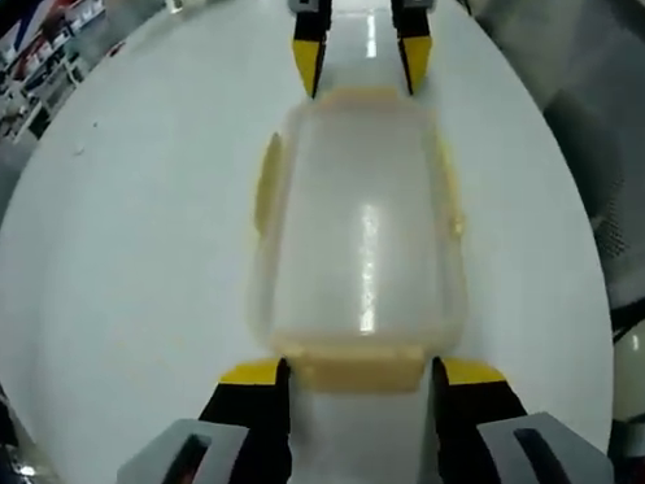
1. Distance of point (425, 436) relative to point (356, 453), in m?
0.036 meters.
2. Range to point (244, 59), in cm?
27.4 centimeters.
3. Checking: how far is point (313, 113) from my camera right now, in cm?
20.4 centimeters.
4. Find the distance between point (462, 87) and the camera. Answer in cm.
19.7 centimeters.
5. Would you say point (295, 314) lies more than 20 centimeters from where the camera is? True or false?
False.
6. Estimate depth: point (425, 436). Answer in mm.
107 millimeters.
